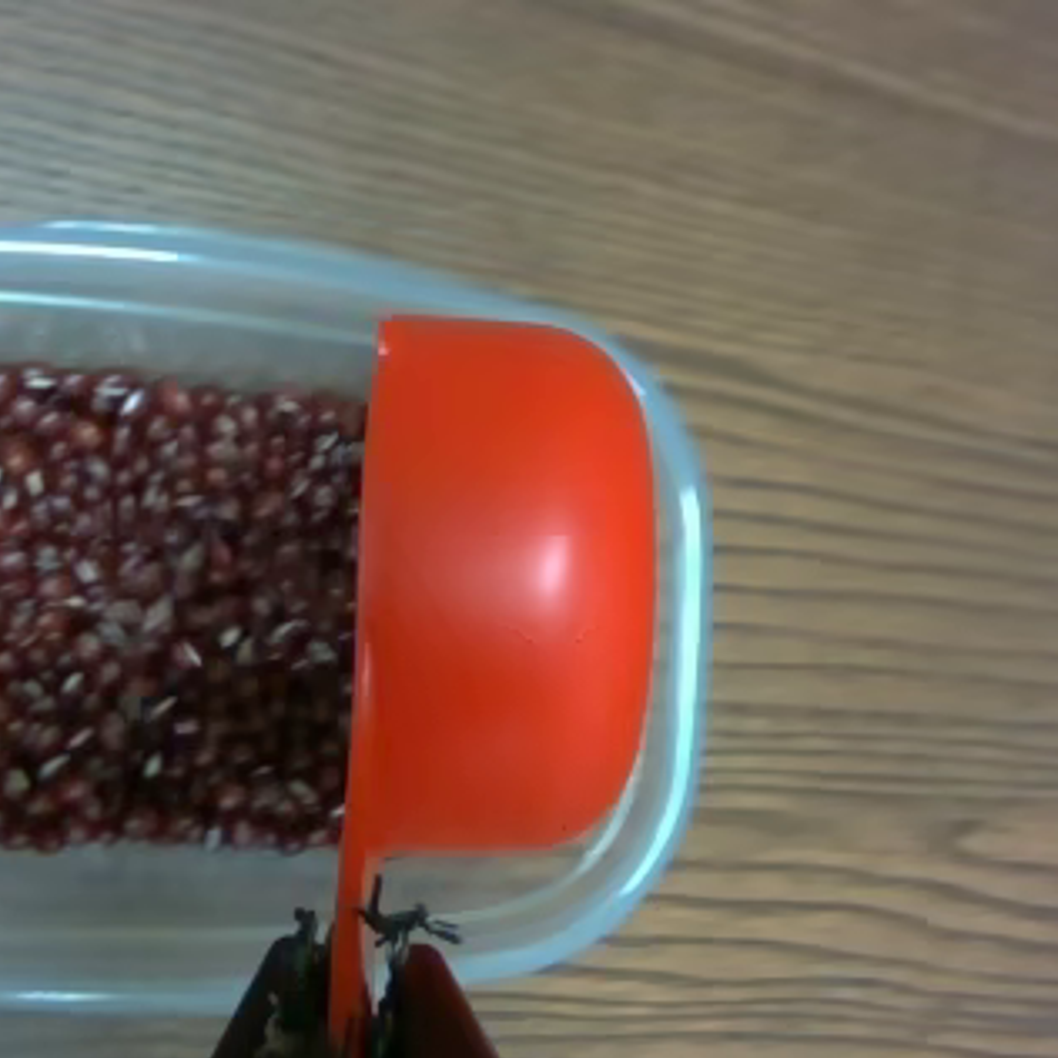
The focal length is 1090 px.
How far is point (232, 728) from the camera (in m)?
0.212
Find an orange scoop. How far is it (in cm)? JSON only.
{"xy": [507, 463], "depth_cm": 10.3}
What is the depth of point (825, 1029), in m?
0.290
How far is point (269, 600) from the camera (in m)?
0.212
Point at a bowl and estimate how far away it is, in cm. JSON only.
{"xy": [105, 925], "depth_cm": 22.4}
